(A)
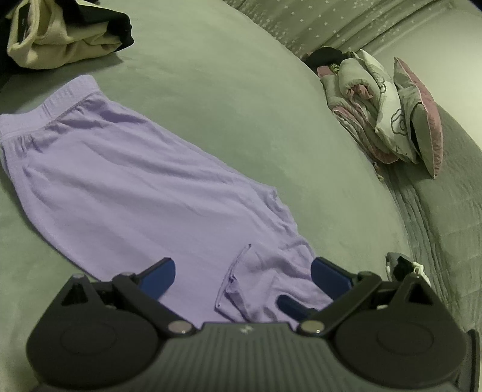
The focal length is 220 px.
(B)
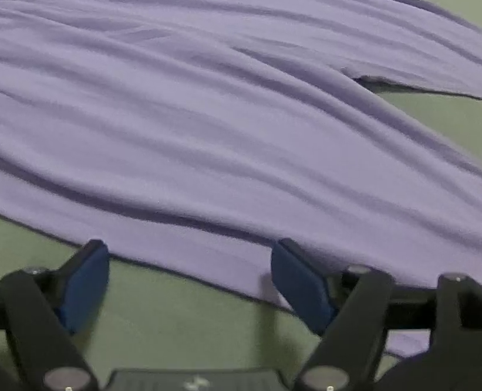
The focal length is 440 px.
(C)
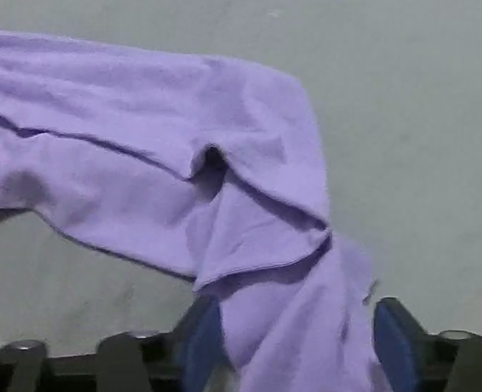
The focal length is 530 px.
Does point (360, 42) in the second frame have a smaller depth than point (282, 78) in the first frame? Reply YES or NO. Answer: YES
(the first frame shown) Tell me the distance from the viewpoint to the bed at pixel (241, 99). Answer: 0.373 m
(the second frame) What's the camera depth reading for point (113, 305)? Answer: 0.156 m
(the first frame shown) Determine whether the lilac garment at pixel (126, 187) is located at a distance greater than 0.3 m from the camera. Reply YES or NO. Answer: NO
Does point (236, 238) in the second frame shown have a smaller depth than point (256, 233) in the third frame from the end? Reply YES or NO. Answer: YES
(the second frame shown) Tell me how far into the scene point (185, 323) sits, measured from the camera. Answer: 0.161 m
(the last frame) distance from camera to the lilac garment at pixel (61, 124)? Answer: 0.228 m
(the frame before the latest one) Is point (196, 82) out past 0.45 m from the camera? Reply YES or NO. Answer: NO
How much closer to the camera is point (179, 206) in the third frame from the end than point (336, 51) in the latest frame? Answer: 0.097 m
